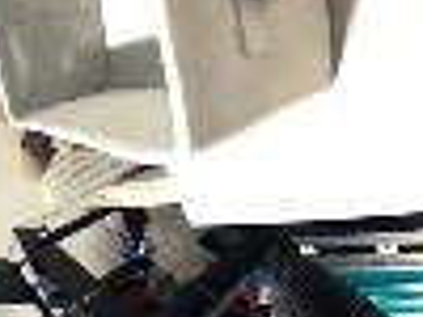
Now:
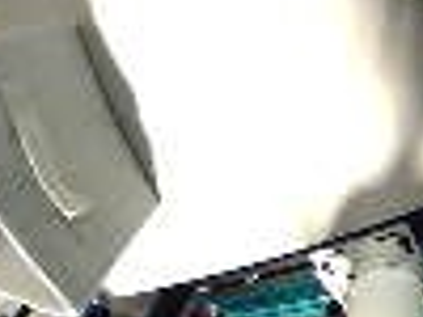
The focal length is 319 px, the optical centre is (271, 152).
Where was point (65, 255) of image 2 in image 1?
[215, 41]
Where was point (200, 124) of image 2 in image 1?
out of view
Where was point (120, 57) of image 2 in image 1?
out of view
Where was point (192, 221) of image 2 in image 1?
[370, 123]
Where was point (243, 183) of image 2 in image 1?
out of view
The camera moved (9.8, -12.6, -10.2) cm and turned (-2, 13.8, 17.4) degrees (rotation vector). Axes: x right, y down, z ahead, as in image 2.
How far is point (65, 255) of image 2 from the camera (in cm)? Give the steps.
In image 1: (215, 41)
Lens distortion: too large to triangulate
Estimated depth: about 22.9 cm
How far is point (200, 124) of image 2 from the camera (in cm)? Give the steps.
In image 1: out of view, so can't triangulate
Estimated depth: about 29.3 cm
